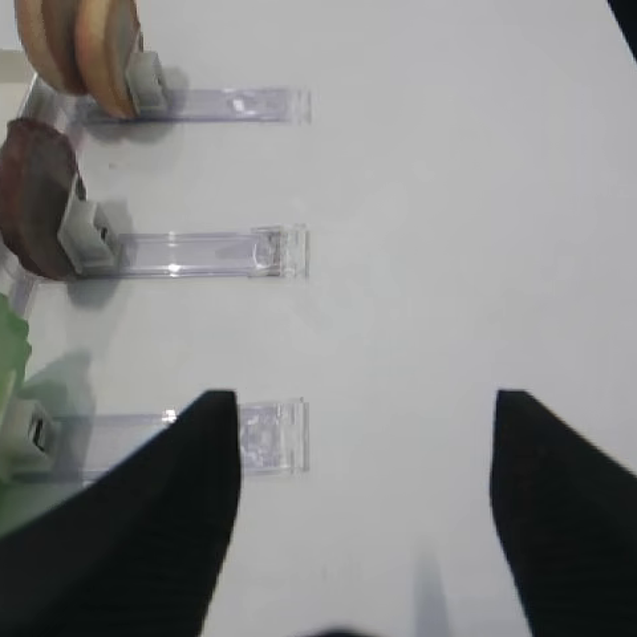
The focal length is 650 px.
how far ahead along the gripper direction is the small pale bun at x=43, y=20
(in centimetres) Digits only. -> 33.1
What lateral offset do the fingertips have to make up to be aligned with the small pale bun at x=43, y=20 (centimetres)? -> left: 19.6
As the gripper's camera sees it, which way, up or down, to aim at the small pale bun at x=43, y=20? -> up
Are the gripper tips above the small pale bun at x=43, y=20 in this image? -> no
